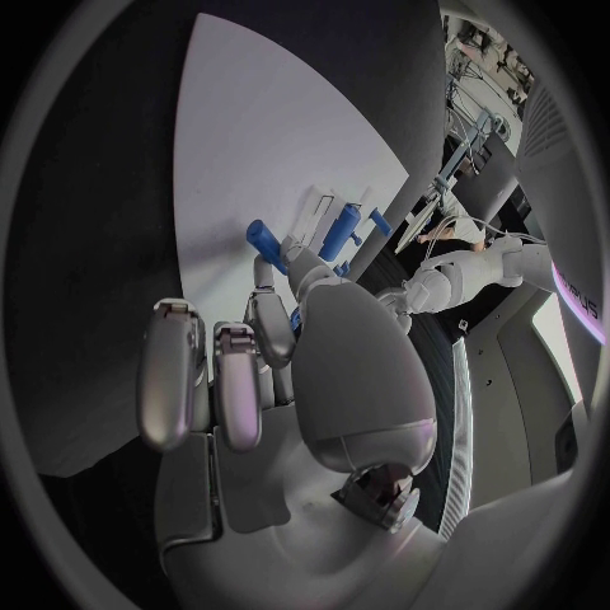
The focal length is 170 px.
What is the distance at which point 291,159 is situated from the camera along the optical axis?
0.347 ft

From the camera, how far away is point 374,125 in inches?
5.01

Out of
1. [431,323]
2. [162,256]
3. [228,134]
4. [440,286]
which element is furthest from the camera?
[431,323]

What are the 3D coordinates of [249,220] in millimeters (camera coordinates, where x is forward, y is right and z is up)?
(121, -38, 51)

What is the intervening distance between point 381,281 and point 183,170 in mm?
1888

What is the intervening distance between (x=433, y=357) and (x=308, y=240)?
2236 millimetres

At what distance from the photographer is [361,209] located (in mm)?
228

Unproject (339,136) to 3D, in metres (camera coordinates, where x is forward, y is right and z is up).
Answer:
(0.115, 0.033, 0.113)

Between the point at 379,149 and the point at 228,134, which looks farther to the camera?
the point at 379,149

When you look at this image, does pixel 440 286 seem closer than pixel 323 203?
No

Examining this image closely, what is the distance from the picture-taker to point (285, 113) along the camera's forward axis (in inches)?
3.03

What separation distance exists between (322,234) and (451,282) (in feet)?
1.263

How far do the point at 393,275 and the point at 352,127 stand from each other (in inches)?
84.74

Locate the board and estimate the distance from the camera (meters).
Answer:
(254, 141), 0.079 meters

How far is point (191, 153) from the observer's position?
0.060 meters

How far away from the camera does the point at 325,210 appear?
0.529ft

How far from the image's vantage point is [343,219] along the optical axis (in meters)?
0.172

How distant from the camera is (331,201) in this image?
154 mm
